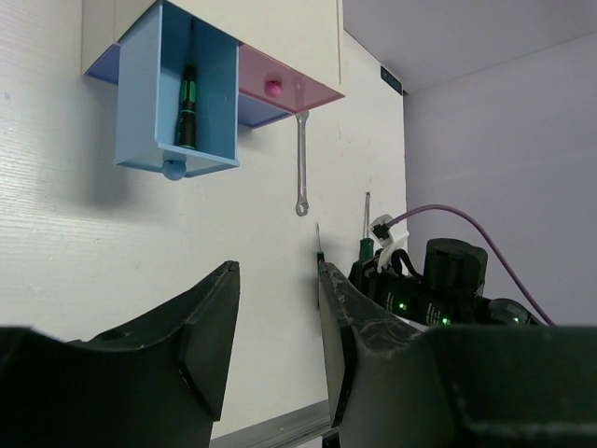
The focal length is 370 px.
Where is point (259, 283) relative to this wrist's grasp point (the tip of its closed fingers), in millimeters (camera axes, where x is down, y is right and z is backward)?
(61, -39, -365)

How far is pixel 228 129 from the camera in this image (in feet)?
1.032

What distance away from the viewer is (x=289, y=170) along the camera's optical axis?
58.1 cm

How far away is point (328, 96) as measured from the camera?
42.1cm

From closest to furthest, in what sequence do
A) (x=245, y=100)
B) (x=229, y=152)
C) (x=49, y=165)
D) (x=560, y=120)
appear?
(x=229, y=152) → (x=49, y=165) → (x=245, y=100) → (x=560, y=120)

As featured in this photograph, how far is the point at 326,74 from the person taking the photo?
0.396m

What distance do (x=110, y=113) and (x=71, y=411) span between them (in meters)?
0.401

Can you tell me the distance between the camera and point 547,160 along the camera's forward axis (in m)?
0.750

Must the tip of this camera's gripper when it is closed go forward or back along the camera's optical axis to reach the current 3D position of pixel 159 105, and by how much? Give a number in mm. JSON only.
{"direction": "forward", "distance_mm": 183}

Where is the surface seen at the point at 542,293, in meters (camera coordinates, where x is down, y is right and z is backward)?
(0.132, 0.504, -0.727)

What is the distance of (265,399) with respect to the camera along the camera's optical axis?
0.504 metres

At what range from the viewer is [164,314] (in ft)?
0.295

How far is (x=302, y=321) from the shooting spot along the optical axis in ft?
1.880

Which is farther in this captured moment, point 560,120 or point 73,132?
point 560,120

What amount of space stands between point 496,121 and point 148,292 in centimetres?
81.6

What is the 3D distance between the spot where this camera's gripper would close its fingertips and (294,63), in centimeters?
27.3

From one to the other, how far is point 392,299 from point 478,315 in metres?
0.107

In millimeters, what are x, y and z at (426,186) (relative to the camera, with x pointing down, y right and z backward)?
(-103, 338, -912)

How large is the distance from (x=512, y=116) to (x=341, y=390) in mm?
915

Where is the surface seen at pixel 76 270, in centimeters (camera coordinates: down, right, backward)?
(4.0, -20.4, -34.5)

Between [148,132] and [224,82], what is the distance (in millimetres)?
93

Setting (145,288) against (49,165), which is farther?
(145,288)

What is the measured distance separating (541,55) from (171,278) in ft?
2.885

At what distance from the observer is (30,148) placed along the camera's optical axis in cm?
32.6

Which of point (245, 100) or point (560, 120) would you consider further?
point (560, 120)

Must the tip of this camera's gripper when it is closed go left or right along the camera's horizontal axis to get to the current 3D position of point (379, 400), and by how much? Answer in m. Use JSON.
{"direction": "right", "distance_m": 0.019}

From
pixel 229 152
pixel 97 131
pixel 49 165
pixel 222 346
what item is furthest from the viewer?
pixel 97 131
